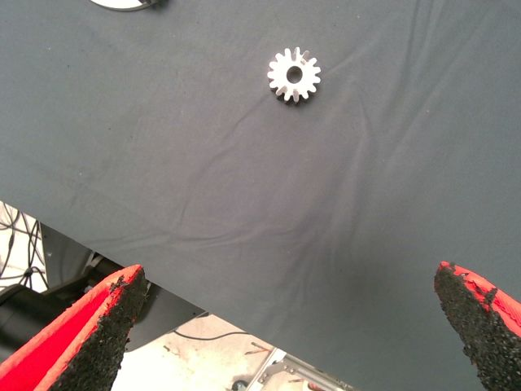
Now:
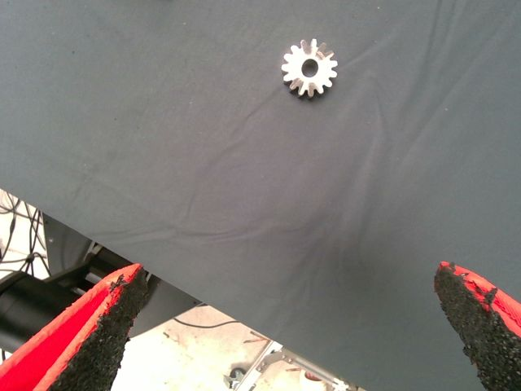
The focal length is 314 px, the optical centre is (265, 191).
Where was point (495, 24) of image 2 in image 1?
[469, 30]
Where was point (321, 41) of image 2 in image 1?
[305, 49]
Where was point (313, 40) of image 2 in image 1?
[297, 48]
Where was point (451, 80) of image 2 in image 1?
[431, 83]
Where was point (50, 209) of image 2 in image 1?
[46, 218]
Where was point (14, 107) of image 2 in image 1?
[11, 120]
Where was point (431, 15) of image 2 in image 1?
[409, 22]
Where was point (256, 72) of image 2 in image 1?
[244, 81]
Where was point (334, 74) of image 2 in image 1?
[318, 80]
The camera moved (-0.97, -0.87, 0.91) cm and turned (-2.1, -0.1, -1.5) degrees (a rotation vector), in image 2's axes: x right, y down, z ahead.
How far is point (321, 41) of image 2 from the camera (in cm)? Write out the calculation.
In image 1: (305, 49)
Lens distortion: small
With the camera's turn undone = (305, 49) rotated by (2.1, 0.1, 1.5) degrees = (310, 36)
Shift in x = 310 - 321 = -11 px
Pixels from centre = 310 - 265 = 45 px
Depth = (focal length * move right - pixels from centre * move ahead) / shift = (314 * (-0.97) - 45 * 0.91) / (-11) = (-304.58 - 40.95) / (-11) = -345.53 / (-11) = 31.4 cm
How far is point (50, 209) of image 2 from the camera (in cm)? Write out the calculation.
In image 1: (46, 218)
Lens distortion: small
With the camera's turn undone = (46, 218) rotated by (2.1, 0.1, 1.5) degrees = (47, 201)
Shift in y = 201 - 209 = -8 px, too small to triangulate
Estimated depth: about 35.5 cm
